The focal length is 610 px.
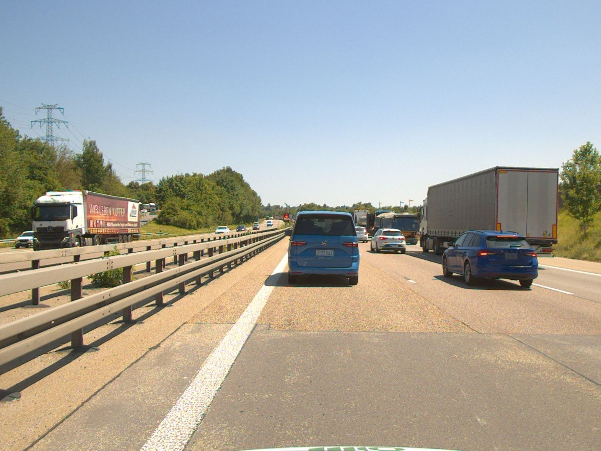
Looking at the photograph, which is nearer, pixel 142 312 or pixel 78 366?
pixel 78 366

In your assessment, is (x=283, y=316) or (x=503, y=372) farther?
(x=283, y=316)

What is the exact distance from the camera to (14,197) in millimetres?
73019

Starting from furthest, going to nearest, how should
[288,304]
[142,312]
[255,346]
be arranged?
[288,304], [142,312], [255,346]

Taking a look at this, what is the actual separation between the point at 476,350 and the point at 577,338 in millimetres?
1956

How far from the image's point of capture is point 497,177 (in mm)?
24299

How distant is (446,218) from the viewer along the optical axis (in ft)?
108

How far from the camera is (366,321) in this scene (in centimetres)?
979

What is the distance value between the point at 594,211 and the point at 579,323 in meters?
39.1

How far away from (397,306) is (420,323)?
1.99 metres

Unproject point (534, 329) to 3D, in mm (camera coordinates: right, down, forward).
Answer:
(3595, 1525, 9190)

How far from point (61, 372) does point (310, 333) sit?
348 cm

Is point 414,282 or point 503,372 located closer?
point 503,372

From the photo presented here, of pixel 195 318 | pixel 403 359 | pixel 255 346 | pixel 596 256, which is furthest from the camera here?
pixel 596 256

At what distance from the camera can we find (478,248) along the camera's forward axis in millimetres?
15891

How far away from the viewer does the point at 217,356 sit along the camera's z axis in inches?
280

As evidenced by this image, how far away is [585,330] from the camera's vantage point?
9.25 meters

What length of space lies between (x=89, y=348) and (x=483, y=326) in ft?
19.1

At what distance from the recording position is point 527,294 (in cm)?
1431

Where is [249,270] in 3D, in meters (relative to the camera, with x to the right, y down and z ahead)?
(-1.72, 1.43, 20.49)

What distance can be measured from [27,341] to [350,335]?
450 centimetres

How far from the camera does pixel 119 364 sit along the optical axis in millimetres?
6716

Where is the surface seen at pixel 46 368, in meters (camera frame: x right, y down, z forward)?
(-2.68, 1.44, 6.54)
